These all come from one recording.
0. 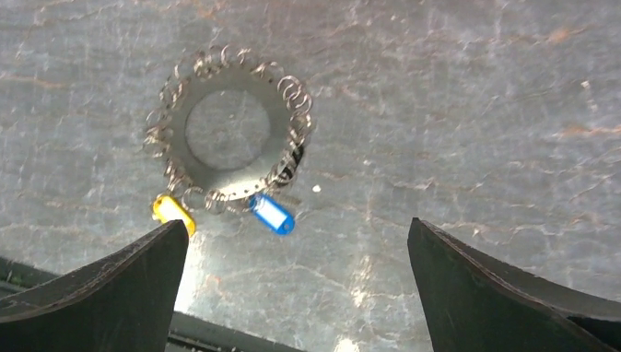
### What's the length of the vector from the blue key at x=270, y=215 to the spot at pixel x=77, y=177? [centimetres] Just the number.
20.1

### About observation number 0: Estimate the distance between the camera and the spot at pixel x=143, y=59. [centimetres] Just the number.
41.1

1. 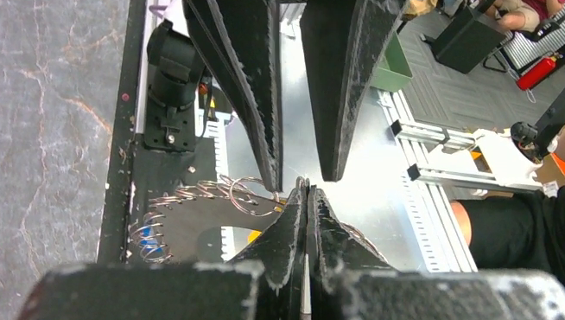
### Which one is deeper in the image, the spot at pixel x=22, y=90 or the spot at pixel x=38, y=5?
spot at pixel x=38, y=5

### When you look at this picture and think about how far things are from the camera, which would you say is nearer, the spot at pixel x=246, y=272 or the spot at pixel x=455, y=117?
spot at pixel x=246, y=272

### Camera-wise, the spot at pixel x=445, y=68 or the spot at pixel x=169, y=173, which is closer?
spot at pixel x=169, y=173

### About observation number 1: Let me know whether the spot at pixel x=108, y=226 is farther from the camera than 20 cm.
yep

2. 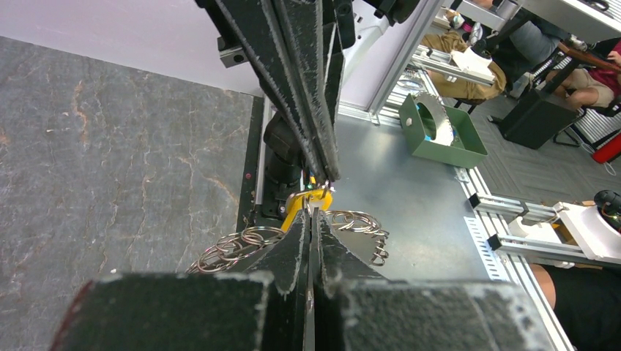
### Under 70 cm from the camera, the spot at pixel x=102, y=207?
yep

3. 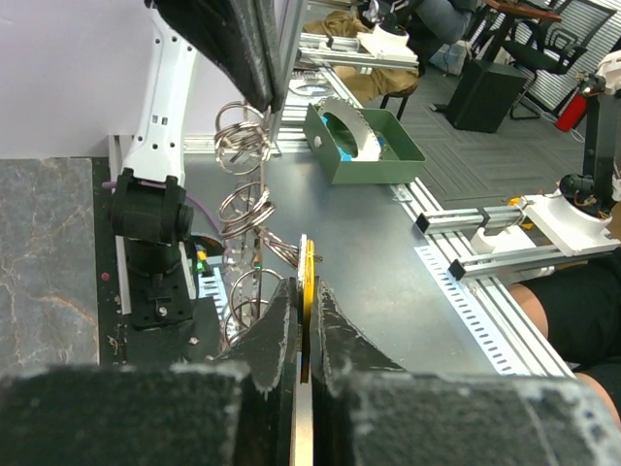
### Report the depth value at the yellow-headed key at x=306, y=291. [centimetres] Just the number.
12.0

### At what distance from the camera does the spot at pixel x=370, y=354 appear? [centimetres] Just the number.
8.2

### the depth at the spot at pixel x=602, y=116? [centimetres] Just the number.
74.2

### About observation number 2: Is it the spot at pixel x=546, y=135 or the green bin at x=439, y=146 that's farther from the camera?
spot at pixel x=546, y=135

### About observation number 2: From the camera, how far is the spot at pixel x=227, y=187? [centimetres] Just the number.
56.2

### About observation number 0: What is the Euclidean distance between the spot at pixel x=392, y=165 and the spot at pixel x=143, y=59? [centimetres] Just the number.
27.8

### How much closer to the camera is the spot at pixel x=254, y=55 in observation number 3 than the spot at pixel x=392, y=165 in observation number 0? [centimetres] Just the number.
21.0

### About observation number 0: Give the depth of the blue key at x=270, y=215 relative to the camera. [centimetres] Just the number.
38.0

